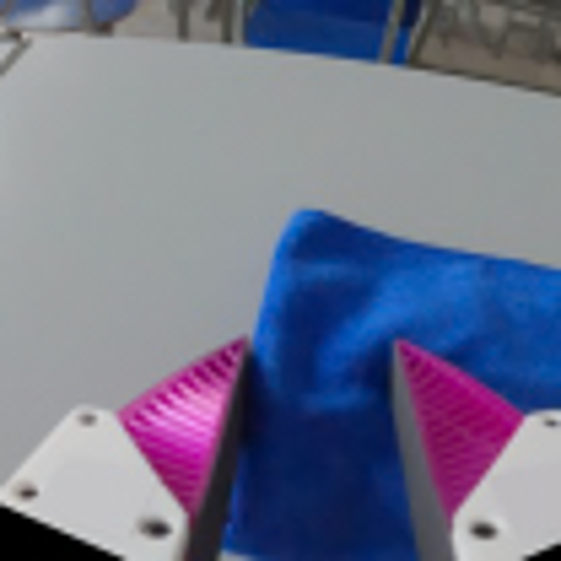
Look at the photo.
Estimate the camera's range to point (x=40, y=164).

about 10.4 in

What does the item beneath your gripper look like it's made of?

It looks like it's made of soft, fuzzy fabric.

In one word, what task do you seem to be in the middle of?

Folding

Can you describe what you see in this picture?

My two gripper fingers, pink on their outer sides, are positioned over a blue cloth lying on a pale grey table, with some metal frames and blue items in the background.

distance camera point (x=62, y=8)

about 38.9 in

